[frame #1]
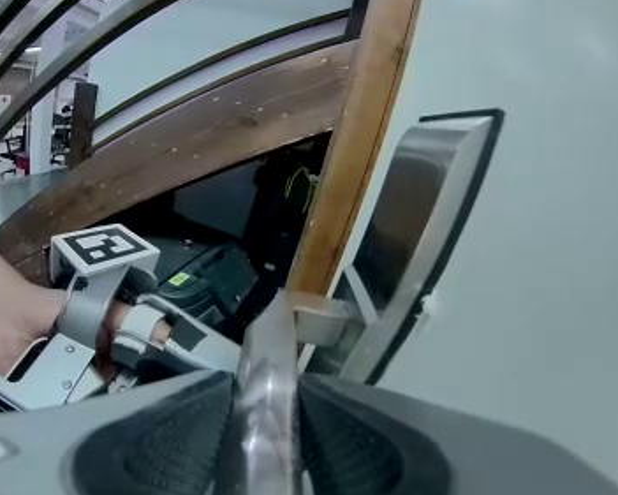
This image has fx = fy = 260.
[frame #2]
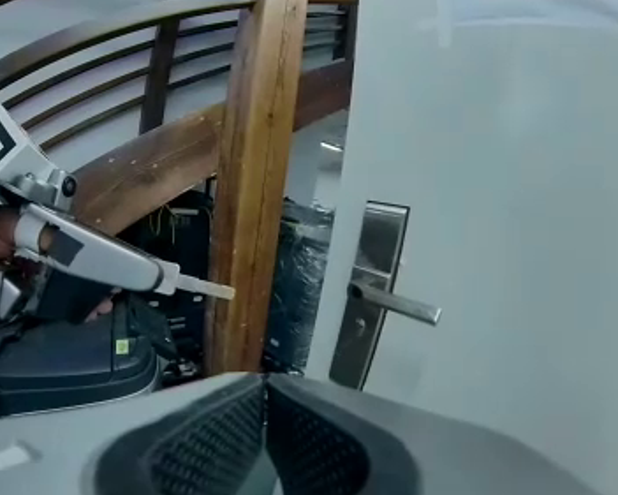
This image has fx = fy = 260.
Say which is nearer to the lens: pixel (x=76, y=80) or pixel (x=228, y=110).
pixel (x=228, y=110)
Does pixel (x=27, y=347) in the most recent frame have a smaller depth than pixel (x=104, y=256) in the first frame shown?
no
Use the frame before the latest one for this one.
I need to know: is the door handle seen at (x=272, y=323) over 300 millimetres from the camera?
no
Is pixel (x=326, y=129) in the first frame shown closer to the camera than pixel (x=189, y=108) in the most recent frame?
yes
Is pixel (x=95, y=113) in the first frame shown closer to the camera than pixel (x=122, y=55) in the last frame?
no
